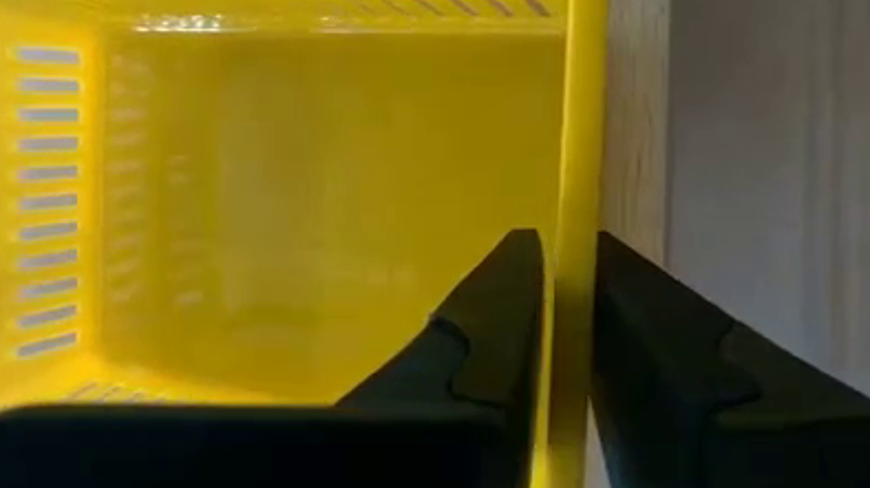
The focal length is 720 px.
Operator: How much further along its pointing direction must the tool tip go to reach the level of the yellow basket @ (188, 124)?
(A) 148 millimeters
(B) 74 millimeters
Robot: B
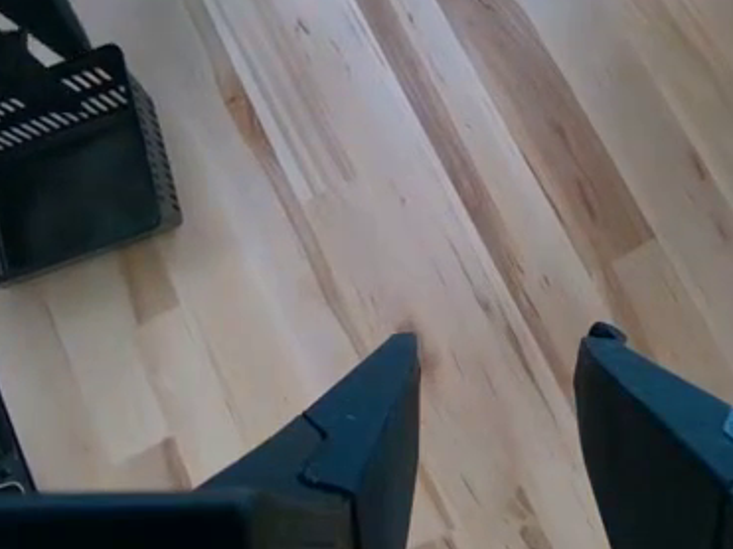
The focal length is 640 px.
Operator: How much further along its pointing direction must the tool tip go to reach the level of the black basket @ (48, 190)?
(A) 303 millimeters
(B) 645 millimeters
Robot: A
